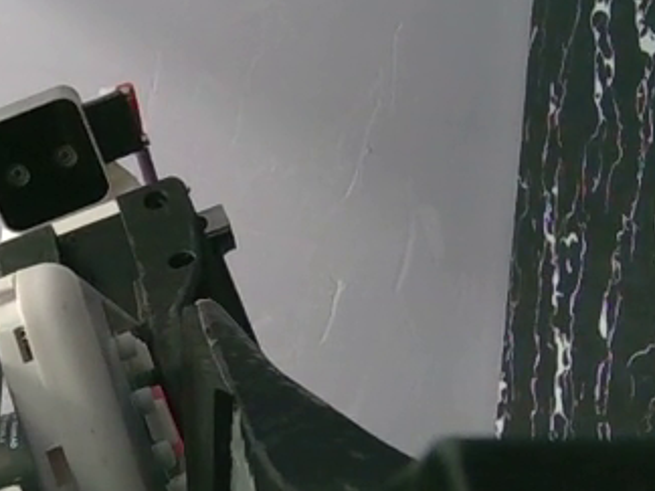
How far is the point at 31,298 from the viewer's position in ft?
0.367

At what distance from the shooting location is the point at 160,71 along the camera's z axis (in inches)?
29.66

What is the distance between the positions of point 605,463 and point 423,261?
77.3 centimetres

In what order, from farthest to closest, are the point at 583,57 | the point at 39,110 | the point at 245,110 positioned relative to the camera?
the point at 245,110, the point at 583,57, the point at 39,110

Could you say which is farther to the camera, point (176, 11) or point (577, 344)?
point (176, 11)

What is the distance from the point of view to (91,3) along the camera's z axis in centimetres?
73.9

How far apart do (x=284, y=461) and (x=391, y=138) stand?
0.734 meters

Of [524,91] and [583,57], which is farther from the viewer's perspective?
[524,91]

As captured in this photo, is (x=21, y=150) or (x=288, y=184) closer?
(x=21, y=150)

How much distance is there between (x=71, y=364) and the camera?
4.33 inches

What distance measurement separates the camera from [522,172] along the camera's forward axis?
0.801 m

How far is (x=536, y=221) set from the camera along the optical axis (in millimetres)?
765

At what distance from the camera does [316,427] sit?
9.2 centimetres

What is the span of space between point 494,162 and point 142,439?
0.736 m

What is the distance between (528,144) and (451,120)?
6.8cm

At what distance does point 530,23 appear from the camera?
0.830 metres

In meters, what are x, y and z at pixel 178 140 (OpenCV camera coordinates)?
(-0.130, -0.092, 0.757)

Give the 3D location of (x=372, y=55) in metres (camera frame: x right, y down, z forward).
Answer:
(0.037, -0.169, 0.800)

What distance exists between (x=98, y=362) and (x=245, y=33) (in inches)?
27.26

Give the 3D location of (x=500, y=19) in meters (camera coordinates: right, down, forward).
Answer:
(0.149, -0.204, 0.828)

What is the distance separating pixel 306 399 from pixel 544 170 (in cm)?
68.6

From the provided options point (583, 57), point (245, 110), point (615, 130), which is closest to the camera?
point (615, 130)

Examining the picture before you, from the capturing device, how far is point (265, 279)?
774 mm
